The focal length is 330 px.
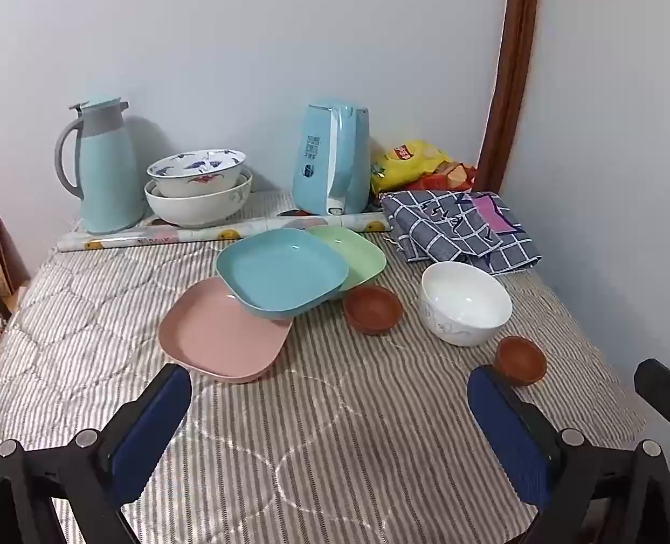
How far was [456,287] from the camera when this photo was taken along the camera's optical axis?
1.393 ft

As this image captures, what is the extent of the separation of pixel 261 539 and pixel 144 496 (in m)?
0.11

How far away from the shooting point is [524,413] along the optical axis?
75 mm

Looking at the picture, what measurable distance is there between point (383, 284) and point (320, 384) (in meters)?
0.19

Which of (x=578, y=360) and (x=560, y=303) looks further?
(x=560, y=303)

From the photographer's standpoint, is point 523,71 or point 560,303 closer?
point 560,303

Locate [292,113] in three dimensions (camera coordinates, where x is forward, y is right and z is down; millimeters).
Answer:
(607, -85, -319)

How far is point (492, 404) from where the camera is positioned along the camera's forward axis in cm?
8.9

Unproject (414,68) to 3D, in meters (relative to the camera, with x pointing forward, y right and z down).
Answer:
(0.602, 0.174, -0.440)

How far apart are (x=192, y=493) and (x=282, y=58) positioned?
0.68 meters

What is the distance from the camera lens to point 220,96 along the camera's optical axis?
0.55m

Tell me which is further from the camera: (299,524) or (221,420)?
(221,420)

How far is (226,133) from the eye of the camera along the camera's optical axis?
0.59 meters

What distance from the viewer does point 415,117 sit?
0.67 metres

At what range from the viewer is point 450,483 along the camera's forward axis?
24.7 centimetres

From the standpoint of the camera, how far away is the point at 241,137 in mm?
609

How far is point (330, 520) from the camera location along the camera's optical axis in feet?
0.71

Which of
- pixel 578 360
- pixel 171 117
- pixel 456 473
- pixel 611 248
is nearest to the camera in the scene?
pixel 456 473

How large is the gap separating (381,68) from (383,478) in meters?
0.70

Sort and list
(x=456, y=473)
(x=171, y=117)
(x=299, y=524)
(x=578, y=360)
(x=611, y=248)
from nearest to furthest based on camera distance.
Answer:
(x=299, y=524), (x=456, y=473), (x=578, y=360), (x=611, y=248), (x=171, y=117)

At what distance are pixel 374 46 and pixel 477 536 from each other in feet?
2.56

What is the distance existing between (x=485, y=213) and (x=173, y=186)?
0.54m

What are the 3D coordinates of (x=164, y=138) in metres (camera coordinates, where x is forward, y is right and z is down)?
(0.561, -0.341, -0.268)
